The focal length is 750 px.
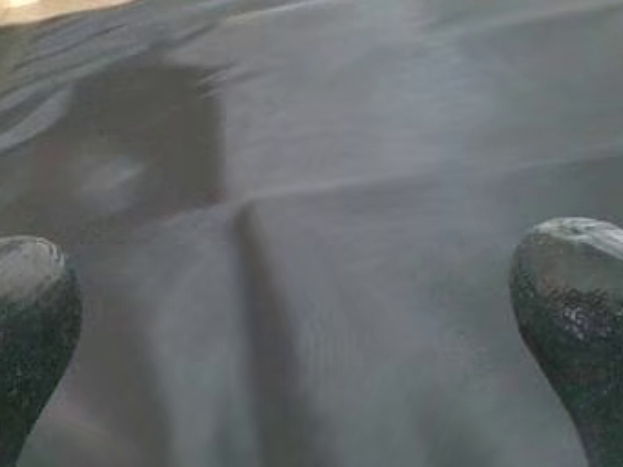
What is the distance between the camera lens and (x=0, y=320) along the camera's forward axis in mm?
74

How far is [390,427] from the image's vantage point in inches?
7.81

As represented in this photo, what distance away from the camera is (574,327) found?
0.090 meters

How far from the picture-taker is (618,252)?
8.5 centimetres

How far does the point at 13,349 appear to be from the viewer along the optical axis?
0.076 m

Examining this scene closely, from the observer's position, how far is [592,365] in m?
0.086

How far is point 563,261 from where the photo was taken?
0.094 m

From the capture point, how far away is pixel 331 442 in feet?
0.647
